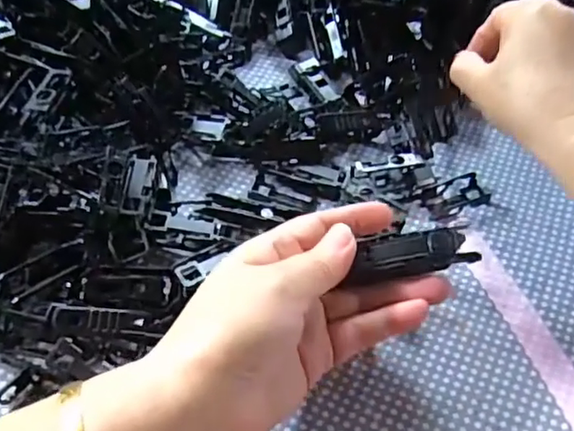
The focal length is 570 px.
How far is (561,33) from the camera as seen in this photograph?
308 mm

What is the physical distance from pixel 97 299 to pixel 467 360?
0.611 ft

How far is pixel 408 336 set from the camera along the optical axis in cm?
29.5

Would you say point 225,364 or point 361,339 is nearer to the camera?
point 225,364

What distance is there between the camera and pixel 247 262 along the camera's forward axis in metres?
0.231

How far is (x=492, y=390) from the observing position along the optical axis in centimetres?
28.0

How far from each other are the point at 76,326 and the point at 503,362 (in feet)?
0.685

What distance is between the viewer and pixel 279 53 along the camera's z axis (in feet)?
1.382

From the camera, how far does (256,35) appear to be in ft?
1.398

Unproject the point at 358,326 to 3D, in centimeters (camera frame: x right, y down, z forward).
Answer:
(3.1, 4.8, 24.9)

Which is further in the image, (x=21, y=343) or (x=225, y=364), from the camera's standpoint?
(x=21, y=343)

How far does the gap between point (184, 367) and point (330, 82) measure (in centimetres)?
24.4

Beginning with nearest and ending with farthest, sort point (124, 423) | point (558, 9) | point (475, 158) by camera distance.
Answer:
point (124, 423), point (558, 9), point (475, 158)

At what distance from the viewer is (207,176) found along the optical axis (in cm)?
35.0

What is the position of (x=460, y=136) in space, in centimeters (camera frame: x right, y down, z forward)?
(11.4, -5.2, 37.5)

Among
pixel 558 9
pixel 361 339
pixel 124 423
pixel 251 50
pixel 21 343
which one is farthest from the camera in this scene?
pixel 251 50

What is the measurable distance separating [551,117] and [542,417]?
0.149 metres

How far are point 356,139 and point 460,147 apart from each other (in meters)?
0.068

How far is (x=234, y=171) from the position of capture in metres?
0.353

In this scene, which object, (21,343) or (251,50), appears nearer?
(21,343)

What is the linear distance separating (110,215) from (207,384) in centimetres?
12.6

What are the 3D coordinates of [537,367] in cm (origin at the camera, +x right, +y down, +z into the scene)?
(12.6, 7.6, 28.7)

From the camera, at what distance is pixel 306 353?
0.247m
